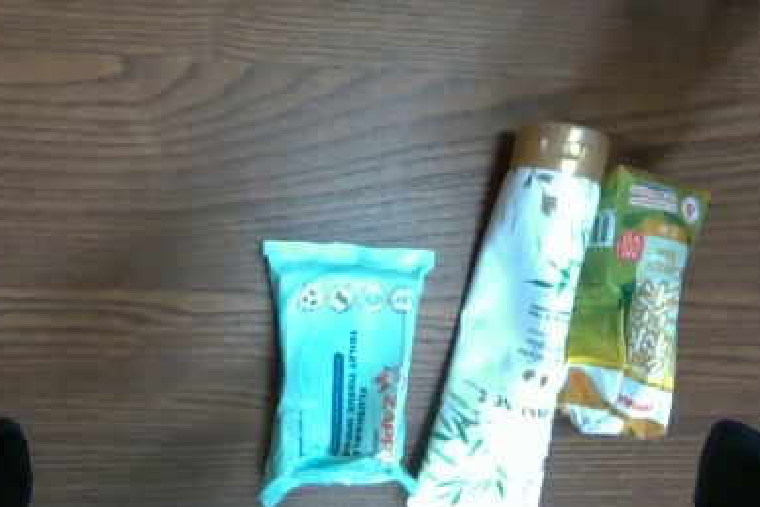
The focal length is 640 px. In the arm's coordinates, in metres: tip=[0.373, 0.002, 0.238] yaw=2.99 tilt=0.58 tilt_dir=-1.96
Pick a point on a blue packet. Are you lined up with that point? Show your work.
Blue packet: pixel (346, 287)
Where the gripper would land: (281, 345)
Error right in the picture ≈ 0.032 m
Error up in the picture ≈ 0.029 m
Picture right, in the arm's axes = (cos(yaw), sin(yaw)) = (cos(2.99), sin(2.99)) = (-0.989, 0.151)
Picture up, in the arm's axes = (-sin(yaw), cos(yaw)) = (-0.151, -0.989)
Move = error right × picture right + error up × picture up = 0.032 × (-0.989, 0.151) + 0.029 × (-0.151, -0.989) = (-0.036, -0.024) m
New position = tip + move = (0.373, 0.002) + (-0.036, -0.024) = (0.337, -0.022) m
Length of the move = √((-0.036)² + (-0.024)²) = 0.043 m
Lined up (within 0.02 m)? 0.043 ≥ 0.02, so no
